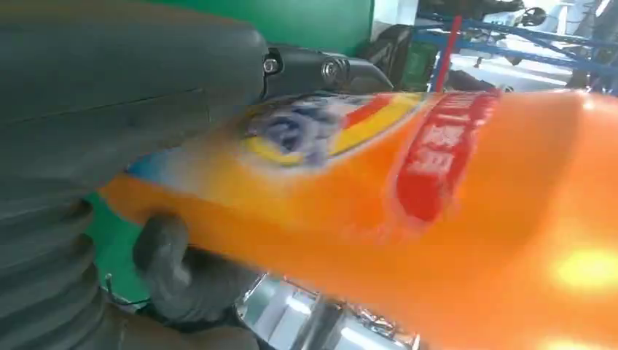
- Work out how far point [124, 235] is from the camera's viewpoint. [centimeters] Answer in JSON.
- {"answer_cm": 27.5}
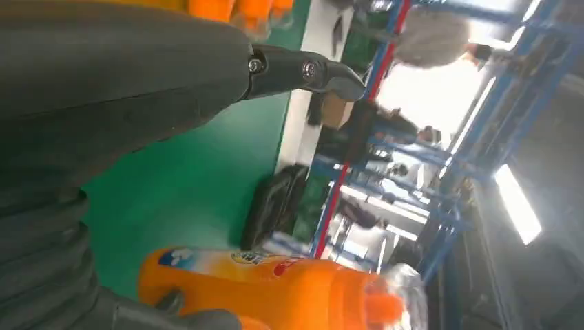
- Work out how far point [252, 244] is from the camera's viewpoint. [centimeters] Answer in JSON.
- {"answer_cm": 83.0}
